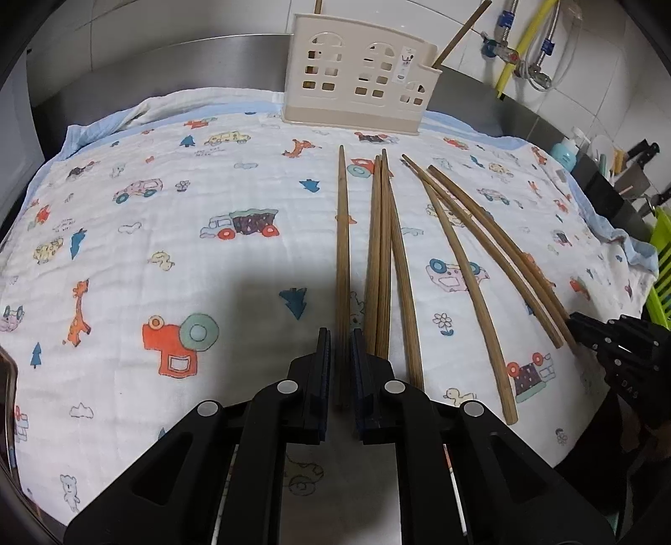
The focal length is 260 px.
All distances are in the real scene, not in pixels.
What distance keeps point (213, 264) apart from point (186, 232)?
3.7 cm

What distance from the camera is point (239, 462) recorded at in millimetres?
46

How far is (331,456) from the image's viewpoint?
0.094m

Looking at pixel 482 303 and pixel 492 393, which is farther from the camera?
pixel 482 303

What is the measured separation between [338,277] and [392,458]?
0.342 ft

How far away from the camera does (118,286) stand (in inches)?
4.63

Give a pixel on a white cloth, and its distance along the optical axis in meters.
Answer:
[167,251], 0.140 meters

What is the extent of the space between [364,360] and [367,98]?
0.297 m

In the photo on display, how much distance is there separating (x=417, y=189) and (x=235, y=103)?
0.274m

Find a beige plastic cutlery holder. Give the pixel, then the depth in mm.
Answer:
(360, 69), 228 mm

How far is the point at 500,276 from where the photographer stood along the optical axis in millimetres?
181

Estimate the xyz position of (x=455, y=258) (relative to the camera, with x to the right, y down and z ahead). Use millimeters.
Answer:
(89, -10, 182)

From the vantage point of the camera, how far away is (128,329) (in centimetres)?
10.5

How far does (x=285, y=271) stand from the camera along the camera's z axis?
0.488 ft

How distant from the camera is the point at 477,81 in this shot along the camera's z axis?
0.361m

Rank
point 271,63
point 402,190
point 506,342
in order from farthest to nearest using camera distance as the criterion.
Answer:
point 271,63
point 402,190
point 506,342

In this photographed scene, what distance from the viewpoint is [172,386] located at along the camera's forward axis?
9.7cm

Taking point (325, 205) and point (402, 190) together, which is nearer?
point (325, 205)

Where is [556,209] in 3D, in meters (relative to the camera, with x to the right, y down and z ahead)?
(0.367, -0.104, 0.309)
